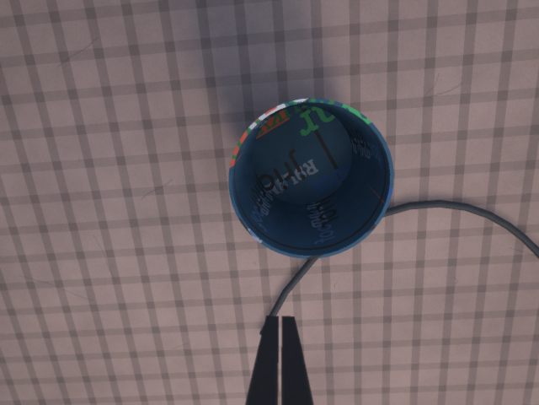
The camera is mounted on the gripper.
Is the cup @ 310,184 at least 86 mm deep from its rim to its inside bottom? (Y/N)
N

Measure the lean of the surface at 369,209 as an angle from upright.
approx. 1 degree

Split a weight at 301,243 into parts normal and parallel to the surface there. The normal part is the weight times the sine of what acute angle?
approx. 0 degrees

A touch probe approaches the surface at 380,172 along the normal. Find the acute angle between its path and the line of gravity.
approx. 89 degrees

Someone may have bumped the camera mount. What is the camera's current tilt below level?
approx. 73 degrees

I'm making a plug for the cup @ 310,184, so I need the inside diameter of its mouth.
approx. 56 mm

